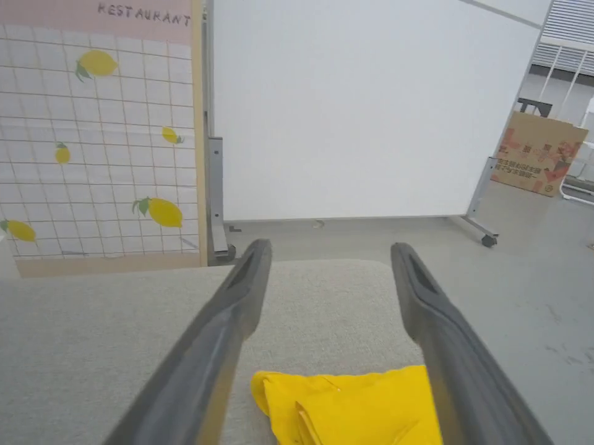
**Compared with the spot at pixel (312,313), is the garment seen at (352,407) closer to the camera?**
yes

